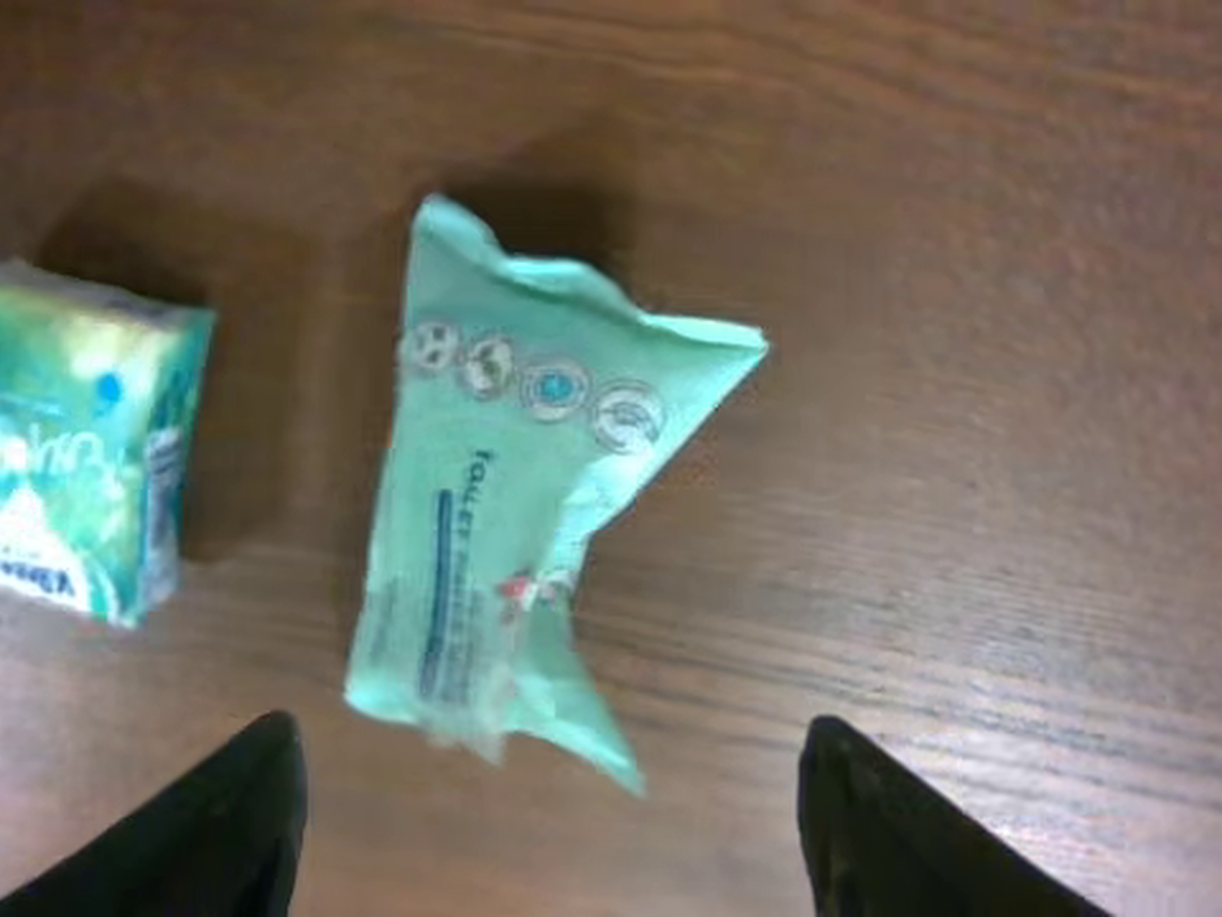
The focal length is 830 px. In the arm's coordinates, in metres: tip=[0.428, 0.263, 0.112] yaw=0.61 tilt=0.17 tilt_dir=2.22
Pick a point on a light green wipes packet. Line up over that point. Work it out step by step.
Light green wipes packet: at (518, 510)
Spot straight below the gripper: (551, 522)
Error right in the image ≈ -0.007 m
Error up in the image ≈ 0.002 m
Image right, in the arm's axes = (cos(yaw), sin(yaw)) = (cos(0.61), sin(0.61)) = (0.820, 0.573)
Image up, in the arm's axes = (-sin(yaw), cos(yaw)) = (-0.573, 0.820)
Move = error right * image right + error up * image up = -0.007 * (0.820, 0.573) + 0.002 * (-0.573, 0.820) = (-0.007, -0.002) m
New position = tip + move = (0.428, 0.263) + (-0.007, -0.002) = (0.421, 0.261) m
Distance to move = sqrt((-0.007)^2 + (-0.002)^2) = 0.007 m
Lined up before moving (within 0.02 m)? 0.007 < 0.02, so yes
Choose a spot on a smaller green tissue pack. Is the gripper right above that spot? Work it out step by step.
Smaller green tissue pack: at (67, 441)
Spot straight below the gripper: (551, 522)
Error right in the image ≈ -0.106 m
Error up in the image ≈ 0.014 m
Image right, in the arm's axes = (cos(yaw), sin(yaw)) = (cos(0.61), sin(0.61)) = (0.820, 0.573)
Image up, in the arm's axes = (-sin(yaw), cos(yaw)) = (-0.573, 0.820)
Move = error right * image right + error up * image up = -0.106 * (0.820, 0.573) + 0.014 * (-0.573, 0.820) = (-0.095, -0.049) m
New position = tip + move = (0.428, 0.263) + (-0.095, -0.049) = (0.333, 0.214) m
Distance to move = sqrt((-0.095)^2 + (-0.049)^2) = 0.107 m
Lined up (within 0.02 m)? 0.107 >= 0.02, so no
